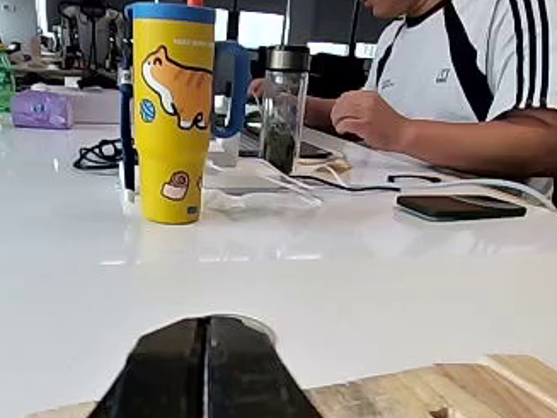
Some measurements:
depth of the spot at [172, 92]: 52 cm
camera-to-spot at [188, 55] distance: 51 cm
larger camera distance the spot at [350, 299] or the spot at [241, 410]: The spot at [350, 299]
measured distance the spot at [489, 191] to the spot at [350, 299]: 50 cm
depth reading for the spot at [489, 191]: 84 cm
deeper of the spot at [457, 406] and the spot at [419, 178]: The spot at [419, 178]
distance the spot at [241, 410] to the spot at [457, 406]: 21 cm
